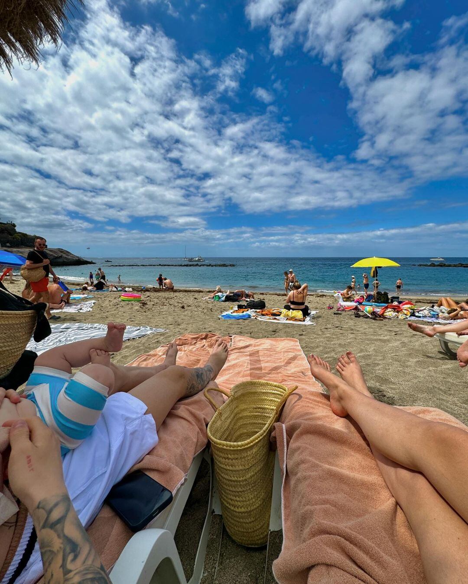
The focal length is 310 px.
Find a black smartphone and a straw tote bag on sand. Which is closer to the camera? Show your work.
Black smartphone: at (138, 499), depth: about 64.7 cm
Straw tote bag on sand: at (246, 457), depth: about 77.4 cm
Compare the depths: 64.7 < 77.4
Closer to the camera: black smartphone
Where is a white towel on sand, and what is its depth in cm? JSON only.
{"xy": [83, 334], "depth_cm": 237.4}
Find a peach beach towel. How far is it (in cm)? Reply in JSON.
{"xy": [196, 415], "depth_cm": 93.5}
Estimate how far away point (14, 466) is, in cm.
47.8
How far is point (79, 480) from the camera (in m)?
0.612
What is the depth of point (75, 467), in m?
0.620
